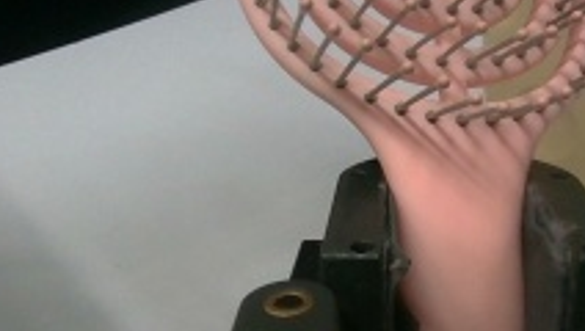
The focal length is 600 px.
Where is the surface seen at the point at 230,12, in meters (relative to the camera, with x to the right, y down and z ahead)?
(-0.054, -0.140, 0.569)

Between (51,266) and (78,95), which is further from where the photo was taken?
(78,95)

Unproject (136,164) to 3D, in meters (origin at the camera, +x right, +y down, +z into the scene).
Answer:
(-0.086, -0.001, 0.360)

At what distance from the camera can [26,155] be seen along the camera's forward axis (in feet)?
1.29

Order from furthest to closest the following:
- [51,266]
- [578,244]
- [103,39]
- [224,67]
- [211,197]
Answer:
[103,39]
[224,67]
[211,197]
[51,266]
[578,244]

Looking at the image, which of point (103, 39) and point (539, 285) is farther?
point (103, 39)

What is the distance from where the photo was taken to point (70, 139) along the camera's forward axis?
0.40 m

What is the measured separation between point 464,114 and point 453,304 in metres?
0.03

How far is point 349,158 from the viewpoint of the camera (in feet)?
1.06

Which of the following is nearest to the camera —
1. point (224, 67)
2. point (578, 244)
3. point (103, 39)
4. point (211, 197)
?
point (578, 244)

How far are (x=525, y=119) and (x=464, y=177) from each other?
1.2 cm

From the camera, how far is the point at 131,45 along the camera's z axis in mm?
533

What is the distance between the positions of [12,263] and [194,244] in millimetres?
86

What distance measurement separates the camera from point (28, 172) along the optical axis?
375 millimetres

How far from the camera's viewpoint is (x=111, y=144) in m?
0.39

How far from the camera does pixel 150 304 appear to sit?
25.9 cm

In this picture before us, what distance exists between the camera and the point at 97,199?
335mm

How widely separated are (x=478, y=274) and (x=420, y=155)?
0.02 meters

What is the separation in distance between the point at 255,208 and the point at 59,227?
9.9 centimetres

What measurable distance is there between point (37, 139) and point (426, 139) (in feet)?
1.24

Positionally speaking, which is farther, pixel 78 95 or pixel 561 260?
pixel 78 95

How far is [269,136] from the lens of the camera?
14.14 inches

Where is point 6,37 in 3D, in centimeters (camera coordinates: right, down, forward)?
(-30.2, -13.8, 70.8)
